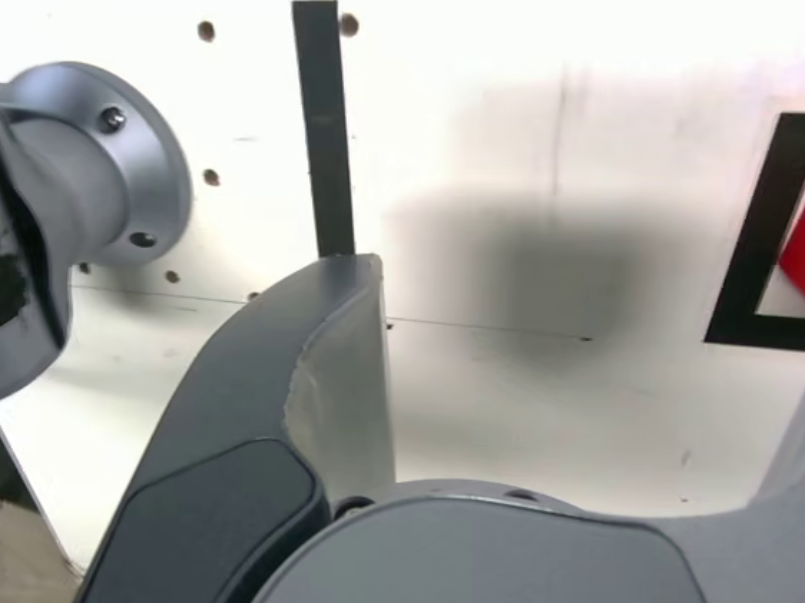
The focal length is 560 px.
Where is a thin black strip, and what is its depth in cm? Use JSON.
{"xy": [314, 16], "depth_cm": 22.9}
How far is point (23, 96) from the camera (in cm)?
25.7
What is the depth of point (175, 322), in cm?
33.6
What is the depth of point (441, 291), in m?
0.283
